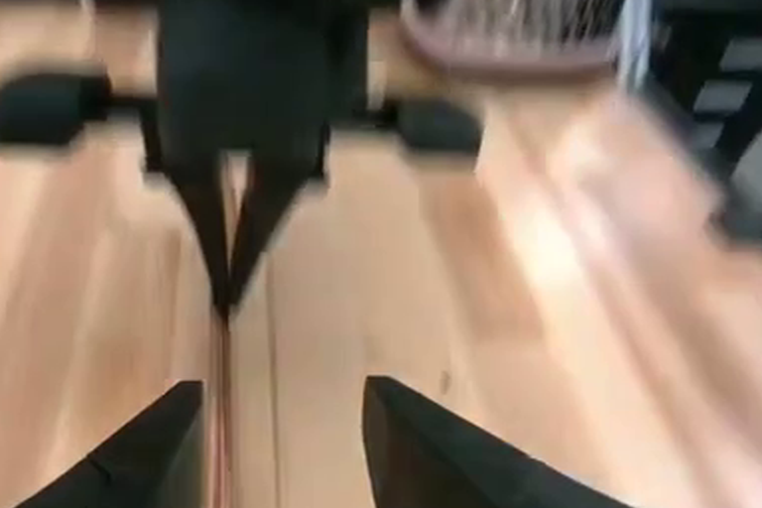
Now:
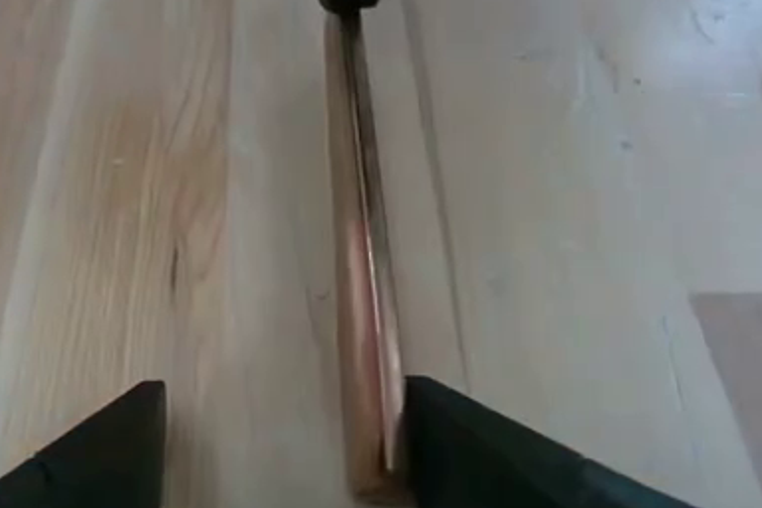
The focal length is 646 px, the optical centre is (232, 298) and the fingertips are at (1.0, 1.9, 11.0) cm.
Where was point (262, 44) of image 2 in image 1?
[189, 327]
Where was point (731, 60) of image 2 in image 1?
[430, 354]
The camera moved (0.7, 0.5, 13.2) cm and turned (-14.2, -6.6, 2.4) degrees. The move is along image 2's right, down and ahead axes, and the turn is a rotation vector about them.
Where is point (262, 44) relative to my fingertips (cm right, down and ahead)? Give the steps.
Match in image 1: (189, 327)
Lens distortion: small
With the camera's turn undone = (189, 327) rotated by (14.2, 6.6, -2.4) degrees = (262, 165)
Parallax in y = 165 - 44 = 121 px
Pixels from centre = 165 - 298 = -133 px
Depth = (focal length × move down - pixels from centre × move ahead) / parallax = (646 × 0.5 - (-133) × 13.2) / 121 = (323 - (-1755.6)) / 121 = 2078.6 / 121 = 17.2 cm
Right of the camera = (x - centre x) × depth / focal length = (262 - 232) × 17.2 / 646 = 0.8 cm
Down from the camera = (y - centre y) × depth / focal length = (44 - 298) × 17.2 / 646 = -6.8 cm
Offset = (right, down, depth) - fingertips = (0.8, -6.8, 17.2) - (1.0, 1.9, 11.0) = (-0.2, -8.7, 6.2) cm
Would closing now pinch that exact spot? no
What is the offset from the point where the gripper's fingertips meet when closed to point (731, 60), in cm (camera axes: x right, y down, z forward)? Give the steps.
Match in image 1: (430, 354)
Lens distortion: small
With the camera's turn undone = (430, 354) rotated by (14.2, 6.6, -2.4) degrees = (517, 181)
Parallax in x = 517 - 731 = -214 px
Pixels from centre = 517 - 232 = 285 px
Depth = (focal length × move right - pixels from centre × move ahead) / parallax = (646 × 0.7 - 285 × 13.2) / (-214) = (452.2 - 3762) / (-214) = -3309.8 / (-214) = 15.5 cm
Right of the camera ≈ 12.2 cm
Down from the camera ≈ -5.8 cm
Offset = (right, down, depth) - fingertips = (12.2, -5.8, 15.5) - (1.0, 1.9, 11.0) = (11.2, -7.7, 4.5) cm
Would closing now pinch that exact spot? no
